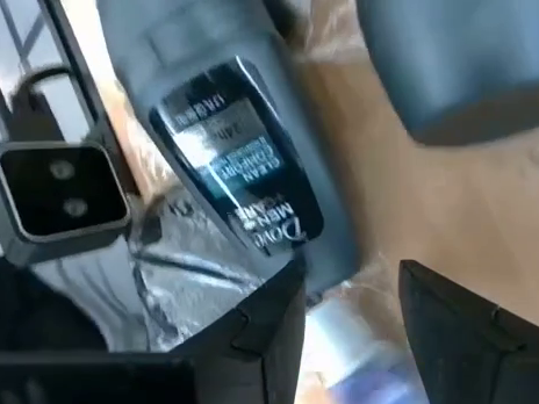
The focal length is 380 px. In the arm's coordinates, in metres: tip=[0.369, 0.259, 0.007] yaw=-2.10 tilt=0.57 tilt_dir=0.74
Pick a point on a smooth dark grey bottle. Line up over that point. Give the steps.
Smooth dark grey bottle: pixel (252, 189)
Spot straight below the gripper: (353, 274)
Error right in the image: about -0.016 m
Error up in the image: about 0.025 m
Image right, in the arm's axes = (cos(yaw), sin(yaw)) = (cos(-2.10), sin(-2.10)) = (-0.505, -0.863)
Image up, in the arm's axes = (-sin(yaw), cos(yaw)) = (0.863, -0.505)
Move = error right * image right + error up * image up = -0.016 * (-0.505, -0.863) + 0.025 * (0.863, -0.505) = (0.030, 0.001) m
Goal = tip + move = (0.369, 0.259) + (0.030, 0.001) = (0.399, 0.260) m
Length of the move = sqrt(0.030^2 + 0.001^2) = 0.030 m
Already lined up (within 0.02 m)? 0.030 >= 0.02, so no
